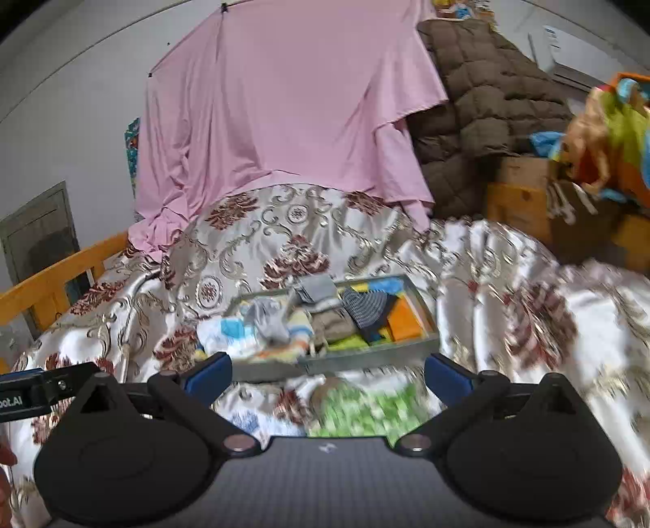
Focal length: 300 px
In this picture, how far from the camera is the green patterned cloth at x=366, y=406? (Unit: cm) Round it. Answer in JSON.
=> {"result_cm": 28}
Tell me if the grey tray at x=366, y=355 is beyond 30 centimeters from the camera. Answer in JSON.
=> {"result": true}
Which is farther away in this picture, the surface at x=92, y=355 or the surface at x=114, y=204? Answer in JSON.
=> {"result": "surface at x=114, y=204"}
So how much further back is the surface at x=168, y=186 than the surface at x=368, y=200, then? (Unit: cm) Round it. Answer in JSON.
=> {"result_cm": 27}
So how far is the surface at x=368, y=200 from the green patterned cloth at x=366, y=406? (Unit: cm) Round it. Answer in JSON.
=> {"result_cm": 63}
Estimate depth: the surface at x=494, y=313. (Unit: cm) Round it. Answer in JSON.
=> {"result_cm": 38}
what depth is the surface at x=158, y=140 at
(Unit: cm) Round it. Answer in JSON.
=> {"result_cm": 100}
Tell me the distance from the viewpoint to the surface at x=182, y=153. (Unit: cm) Round it. Answer in JSON.
=> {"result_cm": 104}
